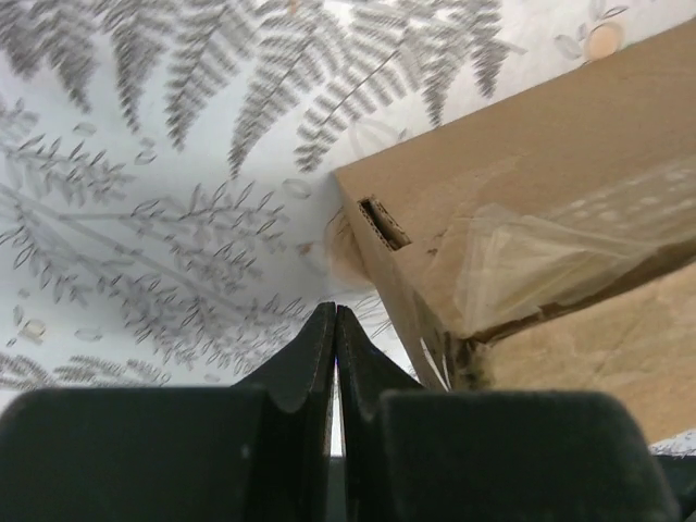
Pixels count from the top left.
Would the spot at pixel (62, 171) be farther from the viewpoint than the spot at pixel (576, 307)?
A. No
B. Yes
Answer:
B. Yes
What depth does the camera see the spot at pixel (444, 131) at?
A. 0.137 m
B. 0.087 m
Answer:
A. 0.137 m
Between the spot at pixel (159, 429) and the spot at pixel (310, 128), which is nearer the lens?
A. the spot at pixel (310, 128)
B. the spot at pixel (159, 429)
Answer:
B. the spot at pixel (159, 429)
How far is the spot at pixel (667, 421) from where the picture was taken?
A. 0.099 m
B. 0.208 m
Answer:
A. 0.099 m
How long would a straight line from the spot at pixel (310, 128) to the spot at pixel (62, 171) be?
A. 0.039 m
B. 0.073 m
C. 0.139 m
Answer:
B. 0.073 m
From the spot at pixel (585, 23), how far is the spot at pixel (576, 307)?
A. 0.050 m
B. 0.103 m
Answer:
B. 0.103 m
